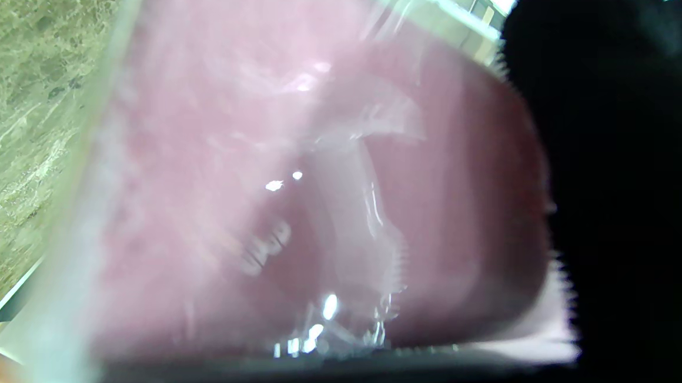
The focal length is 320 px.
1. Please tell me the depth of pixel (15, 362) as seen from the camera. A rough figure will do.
I'd estimate 15 inches.
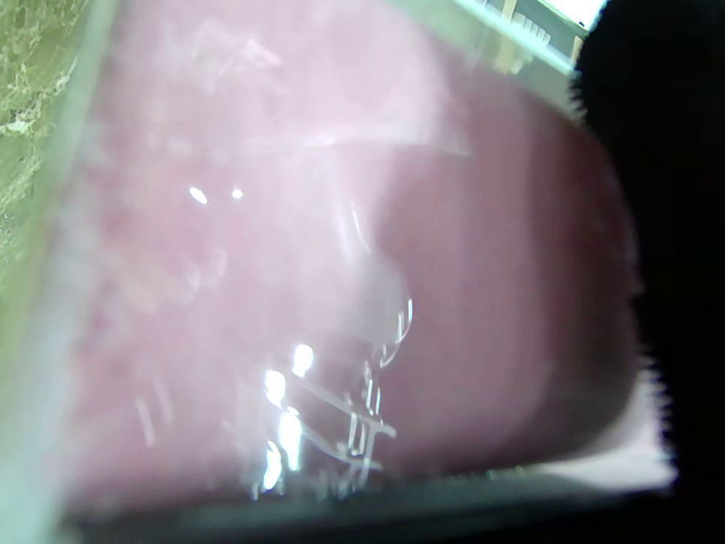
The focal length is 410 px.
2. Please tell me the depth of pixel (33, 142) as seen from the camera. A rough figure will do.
I'd estimate 11 inches.
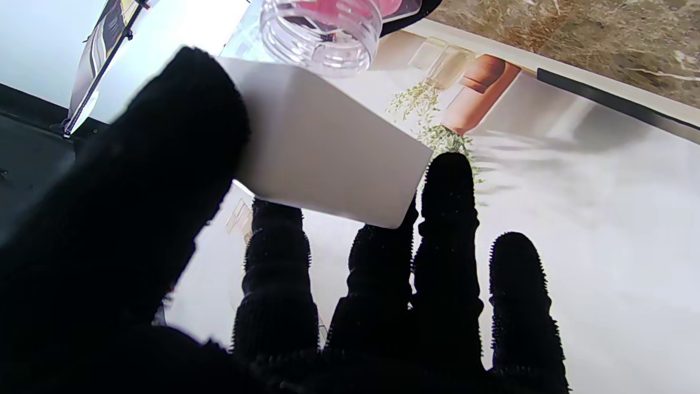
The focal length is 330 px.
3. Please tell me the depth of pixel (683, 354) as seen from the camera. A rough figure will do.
I'd estimate 14 inches.
